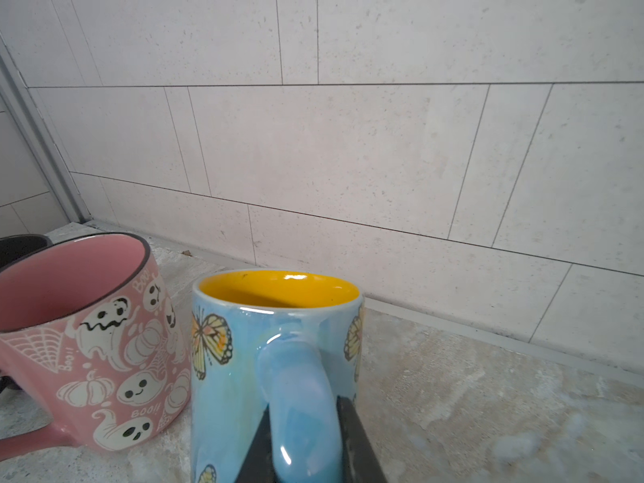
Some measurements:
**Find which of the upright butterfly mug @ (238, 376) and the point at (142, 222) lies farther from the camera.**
That would be the point at (142, 222).

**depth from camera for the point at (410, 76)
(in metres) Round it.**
Somewhere near 0.23 metres.

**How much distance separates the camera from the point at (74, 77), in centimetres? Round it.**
Roughly 37 centimetres from the viewpoint.

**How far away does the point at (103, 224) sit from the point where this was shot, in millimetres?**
492 millimetres.

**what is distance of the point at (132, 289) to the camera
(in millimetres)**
Looks like 142 millimetres.

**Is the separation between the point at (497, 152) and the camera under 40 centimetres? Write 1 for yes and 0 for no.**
1

